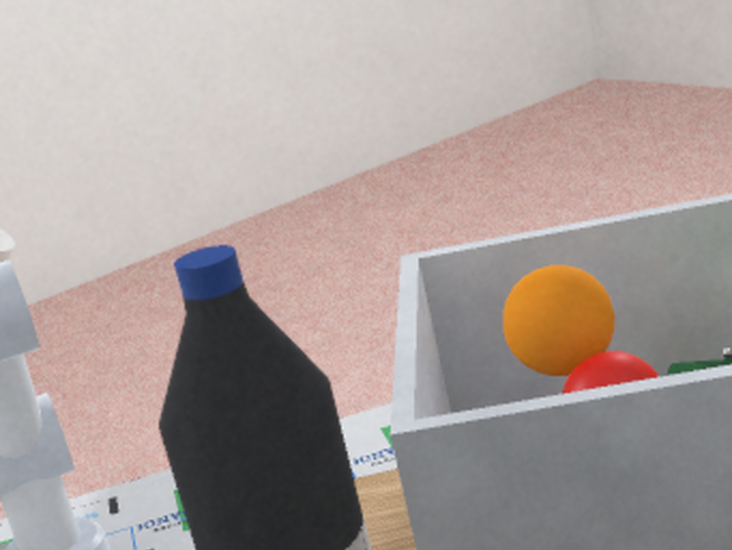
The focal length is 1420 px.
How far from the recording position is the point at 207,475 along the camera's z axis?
0.67 meters

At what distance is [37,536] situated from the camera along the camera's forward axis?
1017 millimetres

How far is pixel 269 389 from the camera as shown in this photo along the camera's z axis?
2.199 feet

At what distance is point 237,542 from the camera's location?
2.244 ft

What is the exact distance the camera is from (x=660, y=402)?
767mm

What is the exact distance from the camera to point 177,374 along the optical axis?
0.68 metres

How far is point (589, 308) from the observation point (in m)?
0.91

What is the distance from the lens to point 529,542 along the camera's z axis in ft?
2.62

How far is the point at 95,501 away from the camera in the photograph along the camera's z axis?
1.17 metres
